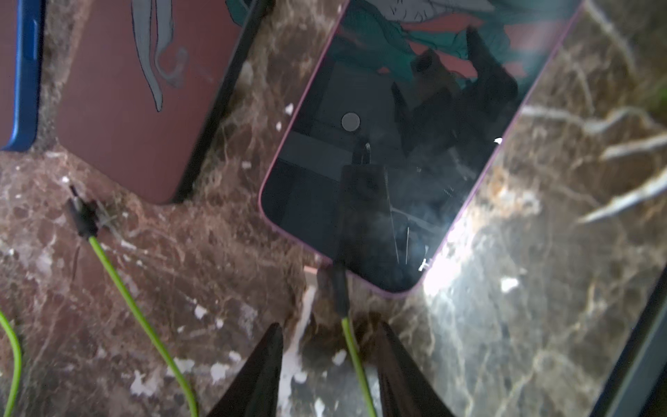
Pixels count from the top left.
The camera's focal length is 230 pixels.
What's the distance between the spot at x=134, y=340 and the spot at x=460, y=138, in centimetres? 16.7 cm
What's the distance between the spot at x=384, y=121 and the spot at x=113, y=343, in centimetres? 16.0 cm
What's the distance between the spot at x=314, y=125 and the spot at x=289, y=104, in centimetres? 1.7 cm
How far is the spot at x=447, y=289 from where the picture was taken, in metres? 0.093 m
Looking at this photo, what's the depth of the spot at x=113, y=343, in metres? 0.115 m
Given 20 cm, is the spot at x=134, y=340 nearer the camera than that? Yes
